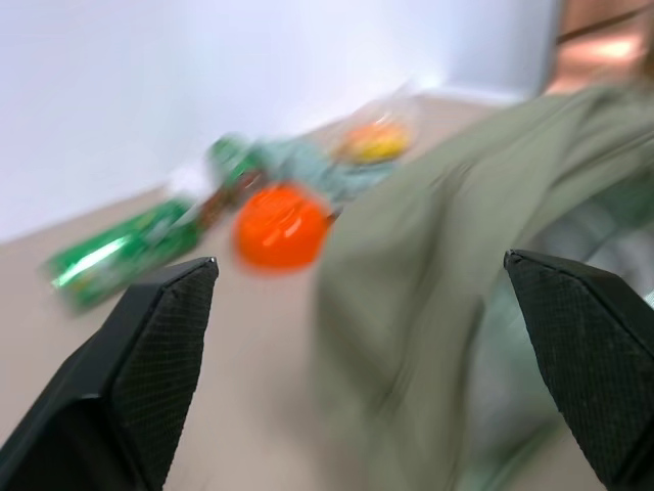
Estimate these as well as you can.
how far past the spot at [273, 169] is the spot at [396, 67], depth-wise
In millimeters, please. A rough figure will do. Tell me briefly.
Close to 304 millimetres.
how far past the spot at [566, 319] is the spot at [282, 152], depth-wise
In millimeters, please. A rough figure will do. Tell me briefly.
Close to 435 millimetres.
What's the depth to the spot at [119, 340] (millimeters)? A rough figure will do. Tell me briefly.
Approximately 63 millimetres.
